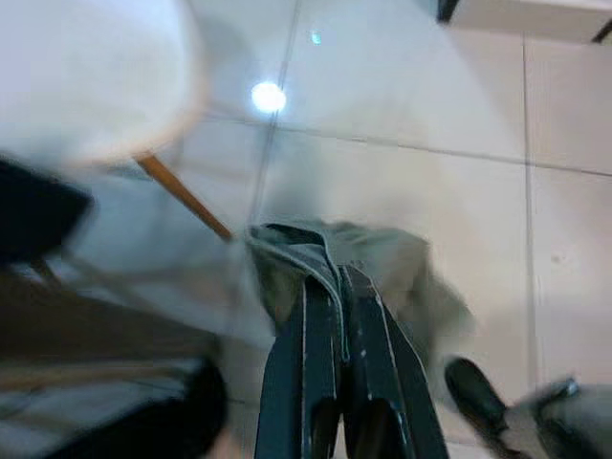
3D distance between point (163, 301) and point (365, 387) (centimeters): 82.7
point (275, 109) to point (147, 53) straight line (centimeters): 44.6
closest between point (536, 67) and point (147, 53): point (147, 53)
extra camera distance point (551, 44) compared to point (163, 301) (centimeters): 13.4
